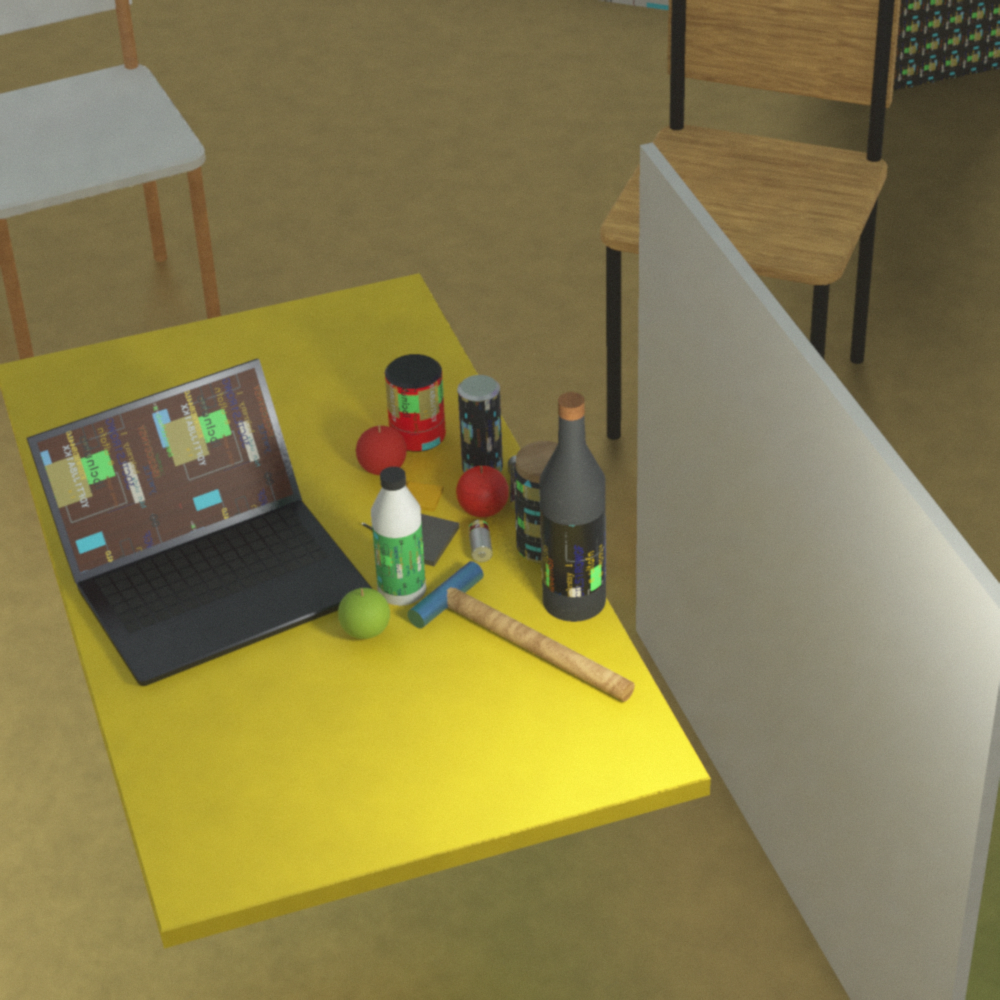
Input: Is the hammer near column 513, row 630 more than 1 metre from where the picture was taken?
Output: Yes
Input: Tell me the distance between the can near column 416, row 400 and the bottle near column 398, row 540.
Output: Around 0.3 metres
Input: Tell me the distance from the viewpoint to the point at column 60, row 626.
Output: Around 3.9 metres
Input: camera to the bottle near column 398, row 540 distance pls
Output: Around 2.7 metres
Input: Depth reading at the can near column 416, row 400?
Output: Around 2.9 metres
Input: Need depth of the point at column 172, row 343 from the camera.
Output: Around 3.2 metres
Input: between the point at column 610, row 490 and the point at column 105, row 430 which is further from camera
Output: The point at column 610, row 490
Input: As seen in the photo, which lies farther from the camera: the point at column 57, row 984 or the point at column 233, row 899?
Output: The point at column 57, row 984
